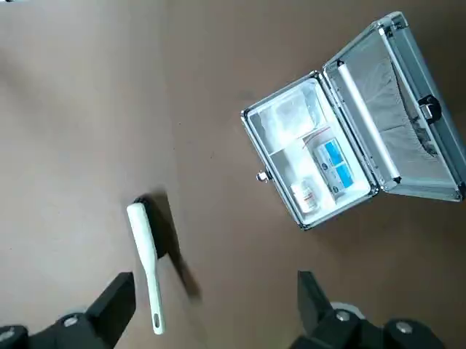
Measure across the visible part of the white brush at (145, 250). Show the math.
Physical size ~ 27.7 cm
Edges: (135, 202), (163, 331)
Size in pixels = sqrt((163 - 135)**2 + (331 - 202)**2) = 132 px
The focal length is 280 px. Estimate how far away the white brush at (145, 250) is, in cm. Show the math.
Depth = focal length * physical size / size in pixels = 280 * 27.7 / 132 = 58.8 cm
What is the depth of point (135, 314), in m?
0.67
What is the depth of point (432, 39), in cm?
58.3
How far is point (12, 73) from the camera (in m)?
0.62
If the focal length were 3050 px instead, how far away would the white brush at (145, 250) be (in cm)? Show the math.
Depth = focal length * physical size / size in pixels = 3050 * 27.7 / 132 = 640.0 cm
